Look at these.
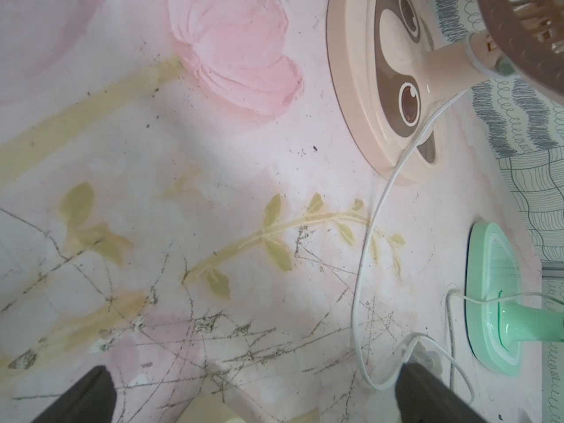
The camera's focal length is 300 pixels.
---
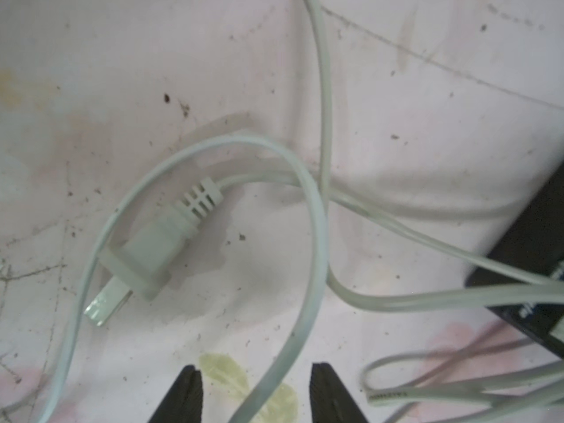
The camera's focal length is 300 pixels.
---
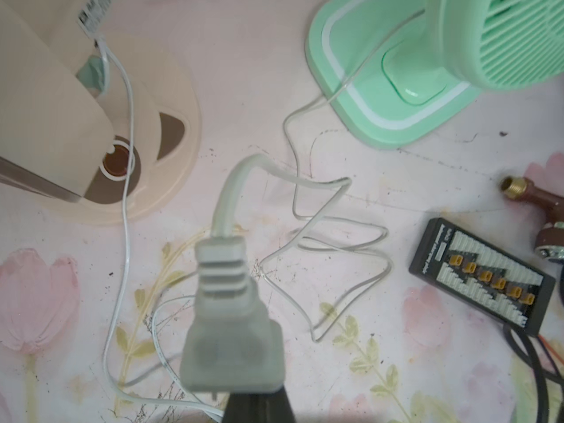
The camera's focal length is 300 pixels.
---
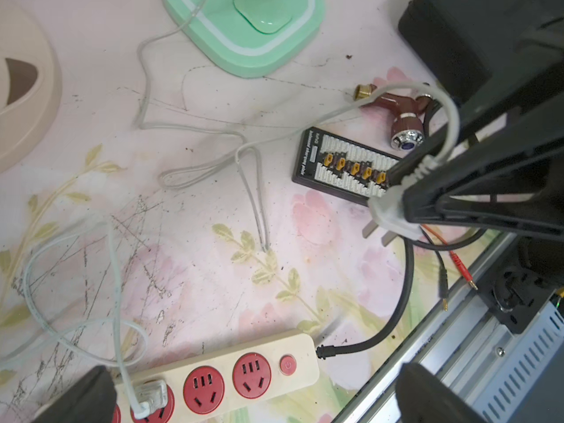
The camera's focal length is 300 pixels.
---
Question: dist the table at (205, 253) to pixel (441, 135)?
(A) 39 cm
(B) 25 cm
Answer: B

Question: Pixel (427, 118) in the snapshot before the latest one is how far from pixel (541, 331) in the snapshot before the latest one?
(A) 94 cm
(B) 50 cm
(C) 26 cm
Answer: C

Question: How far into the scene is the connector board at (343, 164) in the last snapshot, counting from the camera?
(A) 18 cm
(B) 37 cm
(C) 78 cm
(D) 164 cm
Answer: B

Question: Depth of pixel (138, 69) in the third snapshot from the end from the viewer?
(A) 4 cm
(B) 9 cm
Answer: B

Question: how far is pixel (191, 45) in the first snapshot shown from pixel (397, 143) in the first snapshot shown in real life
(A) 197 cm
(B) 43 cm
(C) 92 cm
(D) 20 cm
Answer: D

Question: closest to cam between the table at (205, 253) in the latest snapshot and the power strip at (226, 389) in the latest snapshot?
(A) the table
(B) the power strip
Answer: B

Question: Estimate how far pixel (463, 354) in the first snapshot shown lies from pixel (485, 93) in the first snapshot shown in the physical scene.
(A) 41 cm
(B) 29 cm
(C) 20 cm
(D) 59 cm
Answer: A

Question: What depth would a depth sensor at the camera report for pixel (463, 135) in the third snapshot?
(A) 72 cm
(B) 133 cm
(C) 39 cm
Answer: C

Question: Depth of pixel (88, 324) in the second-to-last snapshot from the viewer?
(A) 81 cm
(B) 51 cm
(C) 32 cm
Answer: C

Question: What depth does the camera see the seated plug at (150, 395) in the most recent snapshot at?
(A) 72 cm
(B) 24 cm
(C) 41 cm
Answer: B

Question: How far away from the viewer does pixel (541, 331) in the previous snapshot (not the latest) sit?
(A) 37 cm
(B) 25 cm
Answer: A

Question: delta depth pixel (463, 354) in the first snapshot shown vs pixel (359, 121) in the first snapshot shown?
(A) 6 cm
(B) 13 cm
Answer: B

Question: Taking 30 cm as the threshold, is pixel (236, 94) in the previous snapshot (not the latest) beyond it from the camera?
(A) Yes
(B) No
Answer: A

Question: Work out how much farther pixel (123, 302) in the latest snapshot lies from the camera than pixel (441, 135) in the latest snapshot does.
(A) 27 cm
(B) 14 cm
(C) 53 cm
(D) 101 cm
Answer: B

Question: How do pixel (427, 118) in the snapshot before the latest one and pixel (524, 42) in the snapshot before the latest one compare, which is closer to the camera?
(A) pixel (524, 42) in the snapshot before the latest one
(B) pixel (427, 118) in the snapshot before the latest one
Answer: A

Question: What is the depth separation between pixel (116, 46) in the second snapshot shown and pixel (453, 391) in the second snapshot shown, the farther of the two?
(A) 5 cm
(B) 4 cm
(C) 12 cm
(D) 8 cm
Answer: A

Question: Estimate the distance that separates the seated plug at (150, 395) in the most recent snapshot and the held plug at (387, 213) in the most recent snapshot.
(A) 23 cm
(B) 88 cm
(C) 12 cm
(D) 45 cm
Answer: A

